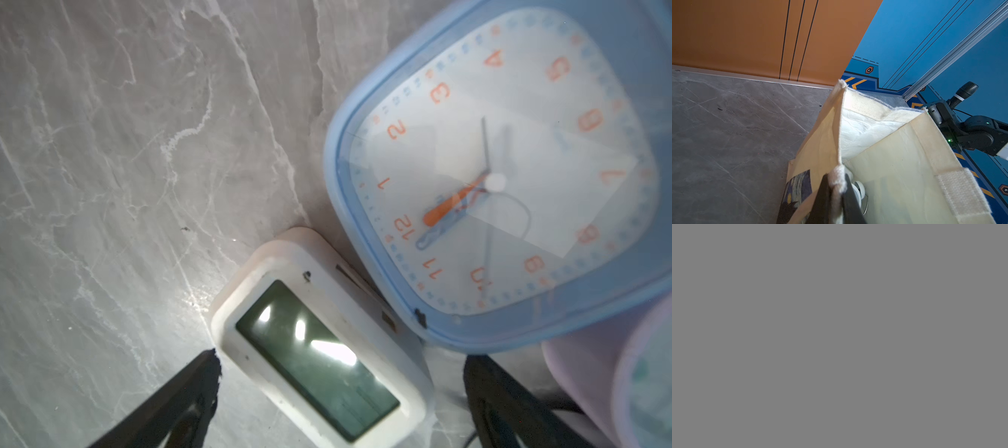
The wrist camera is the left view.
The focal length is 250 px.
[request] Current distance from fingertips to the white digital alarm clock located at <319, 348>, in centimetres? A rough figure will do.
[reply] 1 cm
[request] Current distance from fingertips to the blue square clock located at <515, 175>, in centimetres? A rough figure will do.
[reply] 8 cm
